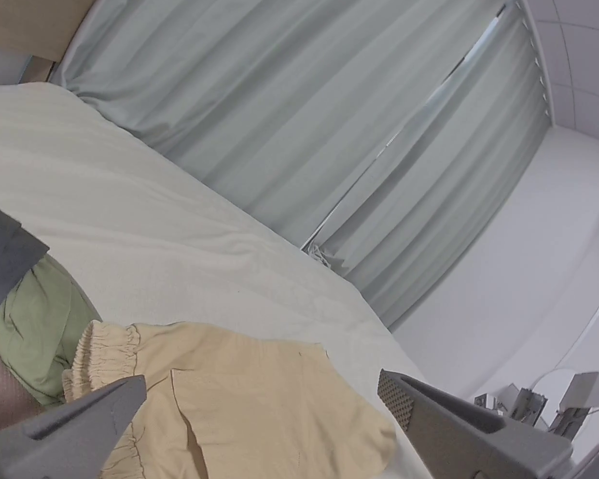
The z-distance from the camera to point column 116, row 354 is 4.5in.
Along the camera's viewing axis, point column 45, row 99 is 16.6in out.
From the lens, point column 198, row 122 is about 37.0in away.
